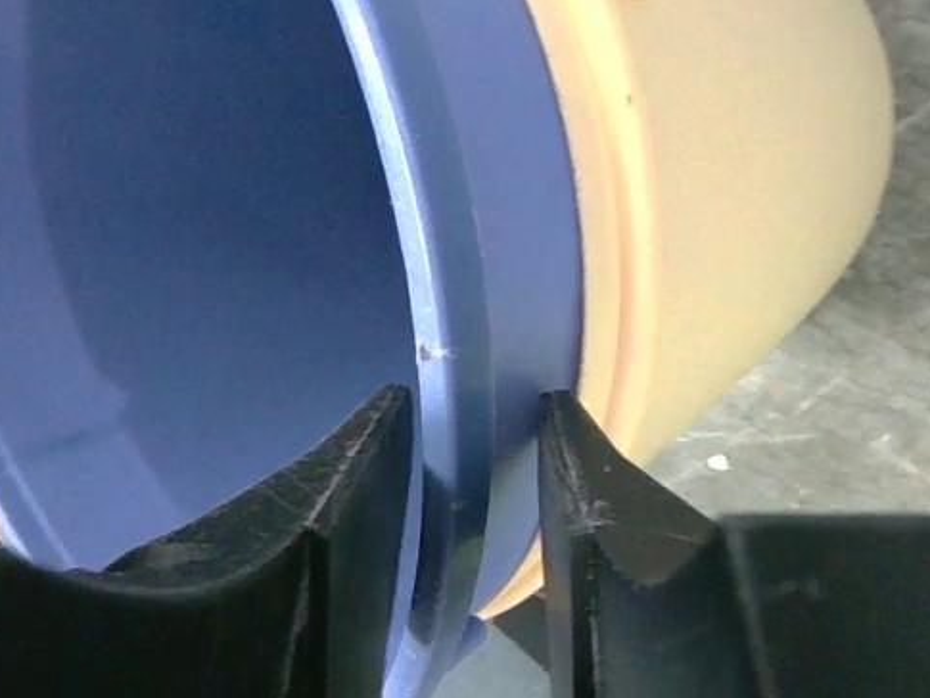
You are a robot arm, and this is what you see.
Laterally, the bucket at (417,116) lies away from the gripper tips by 0.7 centimeters to the left.
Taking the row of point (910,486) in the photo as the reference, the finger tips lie above it.
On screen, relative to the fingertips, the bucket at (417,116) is higher.
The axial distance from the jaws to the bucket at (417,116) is 0.9 centimeters.
